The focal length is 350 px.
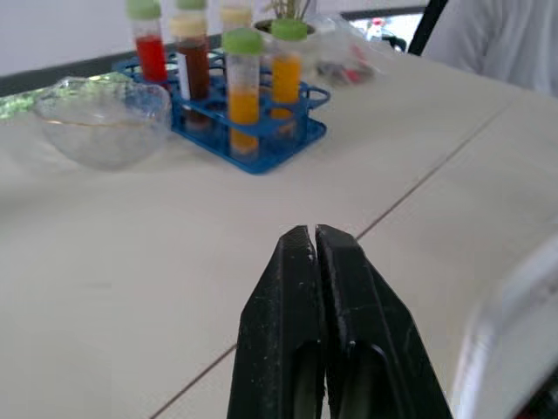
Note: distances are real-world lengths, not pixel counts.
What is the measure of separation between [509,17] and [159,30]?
730 millimetres

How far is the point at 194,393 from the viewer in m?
0.184

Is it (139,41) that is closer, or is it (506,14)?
(139,41)

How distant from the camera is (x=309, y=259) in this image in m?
0.076

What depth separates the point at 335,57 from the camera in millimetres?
522

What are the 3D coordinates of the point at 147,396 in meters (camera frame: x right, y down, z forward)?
(-0.069, 0.098, 0.180)

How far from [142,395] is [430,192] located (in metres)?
0.283

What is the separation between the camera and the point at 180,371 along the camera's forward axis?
191 mm

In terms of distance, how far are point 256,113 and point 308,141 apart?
78mm

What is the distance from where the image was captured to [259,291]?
71 mm

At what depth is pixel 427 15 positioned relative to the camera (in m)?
0.825

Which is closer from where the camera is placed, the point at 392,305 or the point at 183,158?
the point at 392,305

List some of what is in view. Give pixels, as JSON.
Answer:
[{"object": "glass bowl", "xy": [102, 118]}]

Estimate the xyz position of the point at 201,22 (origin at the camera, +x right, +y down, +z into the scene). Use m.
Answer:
(-0.070, -0.171, 0.310)

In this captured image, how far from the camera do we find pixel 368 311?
2.46 inches

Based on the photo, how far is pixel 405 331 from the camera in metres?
0.062

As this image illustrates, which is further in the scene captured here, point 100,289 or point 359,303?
point 100,289

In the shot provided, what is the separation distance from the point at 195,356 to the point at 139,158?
217 millimetres
